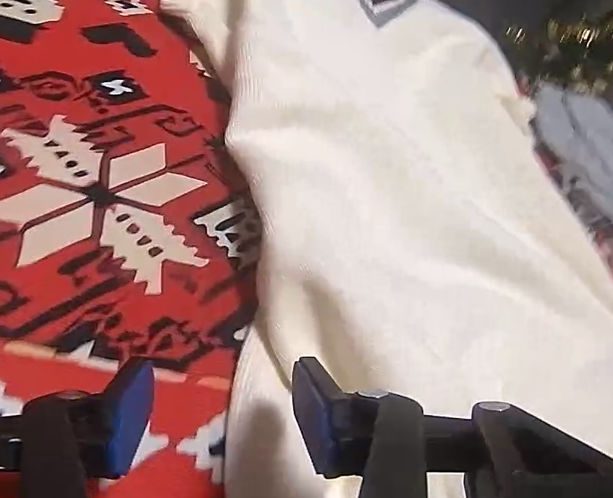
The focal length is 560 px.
[request] When you look at this photo, can you tell me which of the two, pixel (592, 391) or pixel (25, 16), is positioned farther away from the camera that took it? Tell me briefly.
[reply] Probably pixel (592, 391).
[request] How much more distant from the viewpoint is pixel (449, 165) than pixel (97, 206)? Report lengths in mm. Roughly is fine. Answer in a sentence.
[reply] The gap is 147 mm.
[request] Distance from camera to pixel (222, 407): does it exceed 300 mm? Reply YES or NO.
[reply] NO
